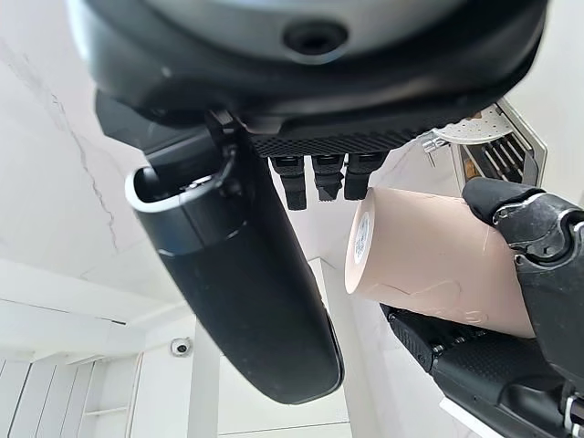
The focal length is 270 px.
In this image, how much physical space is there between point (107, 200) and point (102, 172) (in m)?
0.14

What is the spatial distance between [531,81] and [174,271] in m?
0.51

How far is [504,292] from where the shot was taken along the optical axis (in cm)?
11.3

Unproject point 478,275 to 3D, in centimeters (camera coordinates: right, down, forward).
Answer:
(7.7, 1.9, 11.3)

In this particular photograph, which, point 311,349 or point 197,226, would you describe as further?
point 311,349

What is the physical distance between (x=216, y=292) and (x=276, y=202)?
28mm

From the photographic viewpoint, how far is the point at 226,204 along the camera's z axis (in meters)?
0.06

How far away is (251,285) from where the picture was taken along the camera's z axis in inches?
2.83

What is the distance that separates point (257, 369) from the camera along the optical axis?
0.09m

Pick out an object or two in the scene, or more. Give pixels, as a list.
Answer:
- cup (430,259)

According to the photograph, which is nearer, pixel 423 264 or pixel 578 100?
pixel 423 264

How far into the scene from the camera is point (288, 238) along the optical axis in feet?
0.26

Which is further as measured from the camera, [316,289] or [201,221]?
[316,289]

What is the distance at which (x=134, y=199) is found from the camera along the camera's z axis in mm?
62

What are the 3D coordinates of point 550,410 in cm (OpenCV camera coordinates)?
(10.9, 7.7, 11.4)

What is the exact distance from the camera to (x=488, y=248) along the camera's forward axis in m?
0.11

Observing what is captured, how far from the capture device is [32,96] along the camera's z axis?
0.74 meters

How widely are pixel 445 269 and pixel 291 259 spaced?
0.242ft
